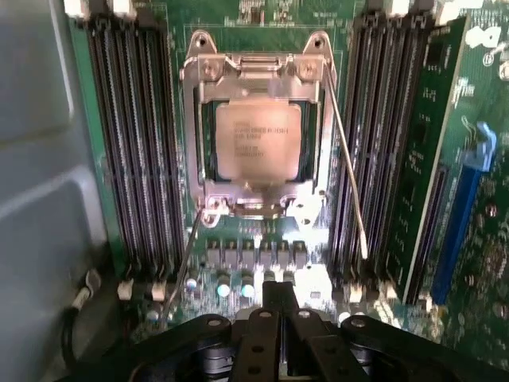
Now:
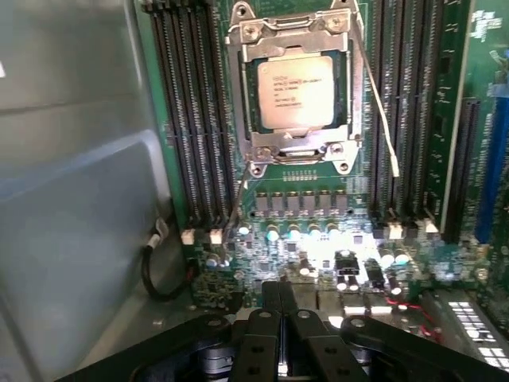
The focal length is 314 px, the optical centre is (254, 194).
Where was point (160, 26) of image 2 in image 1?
[99, 48]
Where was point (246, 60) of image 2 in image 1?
[203, 99]
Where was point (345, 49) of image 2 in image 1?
[316, 100]
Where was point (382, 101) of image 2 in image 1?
[352, 158]
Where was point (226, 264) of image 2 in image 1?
[169, 317]
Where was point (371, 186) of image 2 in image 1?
[332, 243]
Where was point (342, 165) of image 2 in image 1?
[304, 220]
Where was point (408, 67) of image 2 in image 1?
[380, 125]
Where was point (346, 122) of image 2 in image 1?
[311, 177]
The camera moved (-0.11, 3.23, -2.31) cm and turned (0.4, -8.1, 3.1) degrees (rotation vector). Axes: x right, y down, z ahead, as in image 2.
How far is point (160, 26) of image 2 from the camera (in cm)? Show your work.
In image 1: (99, 48)
Lens distortion: small
Corrected for the turn = (99, 48) rotated by (-0.4, 8.1, -3.1) degrees = (144, 66)
Disparity in y = 66 − 26 = 40 px
Pixels from centre = 66 − 194 = -128 px
Depth = (focal length × move down − pixels from centre × move ahead) / disparity = (314 × 3.23 − (-128) × (-2.31)) / 40 = (1014.22 − 295.68) / 40 = 718.54 / 40 = 18.0 cm
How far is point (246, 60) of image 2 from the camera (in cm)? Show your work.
In image 1: (203, 99)
Lens distortion: small
Corrected for the turn = (203, 99) rotated by (-0.4, 8.1, -3.1) degrees = (243, 104)
Disparity in y = 104 − 60 = 44 px
Pixels from centre = 104 − 194 = -90 px
Depth = (focal length × move down − pixels from centre × move ahead) / disparity = (314 × 3.23 − (-90) × (-2.31)) / 44 = (1014.22 − 207.9) / 44 = 806.32 / 44 = 18.3 cm
